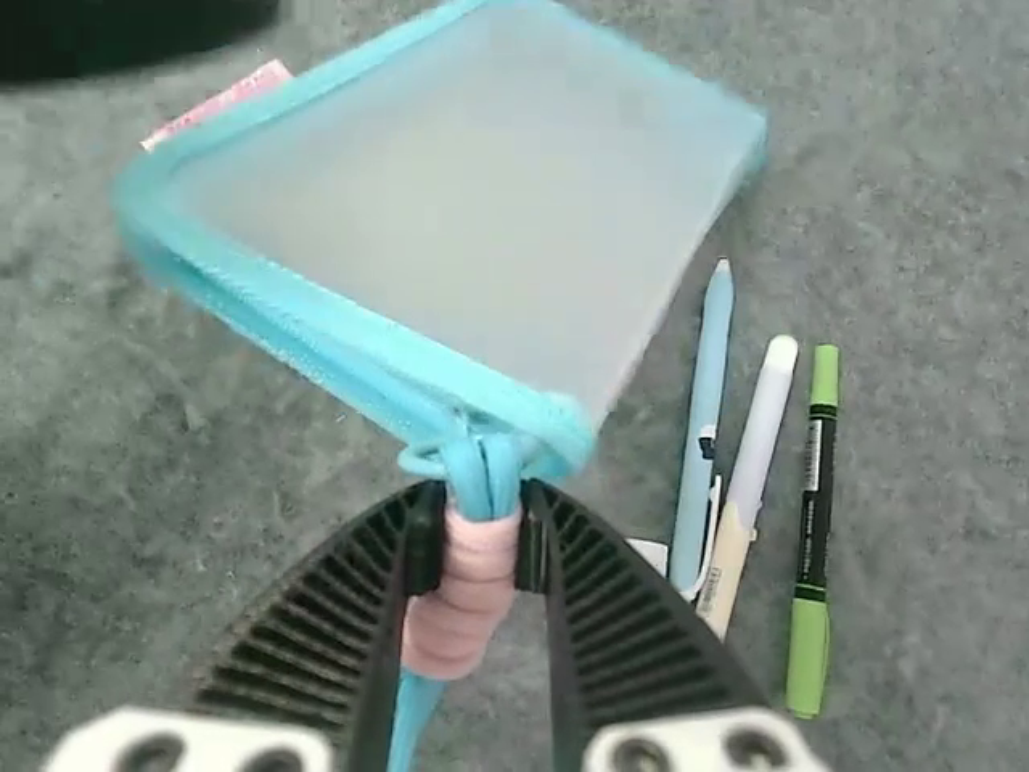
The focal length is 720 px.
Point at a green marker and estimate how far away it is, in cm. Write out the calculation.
Location: (811, 517)
Endpoints: (803, 718), (830, 344)
Apparent size = √((830 − 803)² + (718 − 344)²) = 375 px
True size ≈ 13.9 cm
Depth = focal length × true size / apparent size = 720 × 13.9 / 375 = 26.7 cm
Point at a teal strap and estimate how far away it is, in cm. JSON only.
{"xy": [478, 468], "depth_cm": 12.9}
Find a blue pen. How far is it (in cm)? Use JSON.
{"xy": [705, 420], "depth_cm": 27.7}
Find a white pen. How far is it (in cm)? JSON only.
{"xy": [753, 468], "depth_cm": 27.4}
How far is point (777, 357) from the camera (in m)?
0.285
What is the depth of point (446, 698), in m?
0.253
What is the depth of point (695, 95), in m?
0.296
